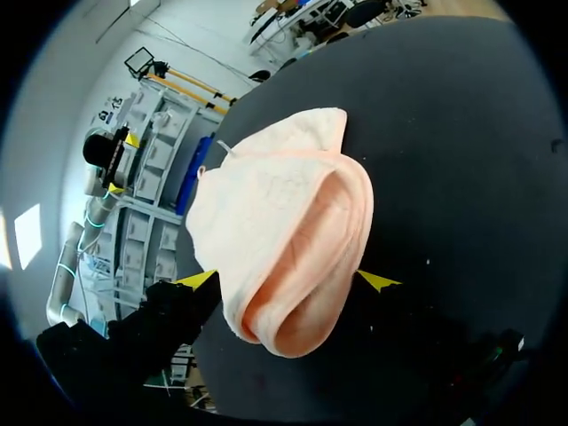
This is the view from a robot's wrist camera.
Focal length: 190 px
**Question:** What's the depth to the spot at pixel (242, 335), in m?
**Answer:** Depth: 0.112m.

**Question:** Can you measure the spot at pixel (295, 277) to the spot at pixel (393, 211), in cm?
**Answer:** I get 7.2cm.

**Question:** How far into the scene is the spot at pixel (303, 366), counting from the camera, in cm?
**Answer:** Roughly 11.1cm from the viewpoint.

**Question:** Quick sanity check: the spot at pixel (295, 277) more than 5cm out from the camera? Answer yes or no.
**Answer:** yes

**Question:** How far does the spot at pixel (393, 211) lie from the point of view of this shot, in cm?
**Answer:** Roughly 10.3cm from the viewpoint.

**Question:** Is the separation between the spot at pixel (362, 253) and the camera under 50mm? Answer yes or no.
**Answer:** no

